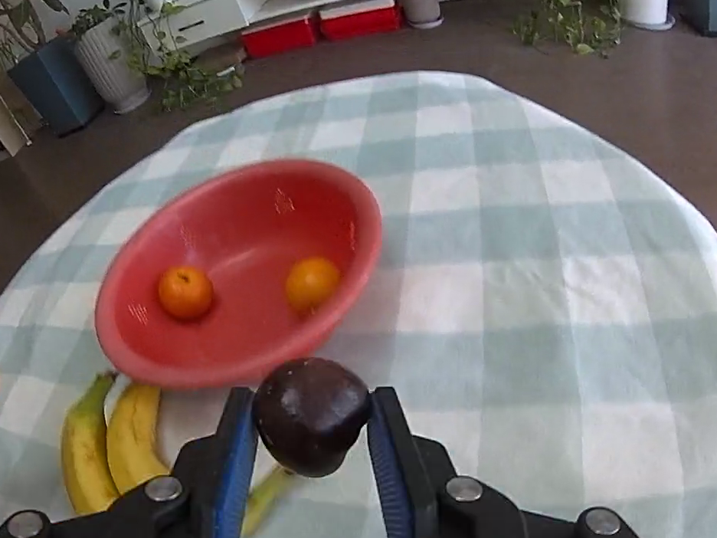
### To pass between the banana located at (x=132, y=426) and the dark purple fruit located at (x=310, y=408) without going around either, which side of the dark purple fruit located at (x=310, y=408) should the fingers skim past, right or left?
left

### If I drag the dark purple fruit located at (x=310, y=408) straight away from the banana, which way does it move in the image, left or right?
right

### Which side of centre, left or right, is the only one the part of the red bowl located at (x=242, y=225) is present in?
left

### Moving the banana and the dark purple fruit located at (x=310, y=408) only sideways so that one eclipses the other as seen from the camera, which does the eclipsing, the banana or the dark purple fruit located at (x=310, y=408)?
the dark purple fruit

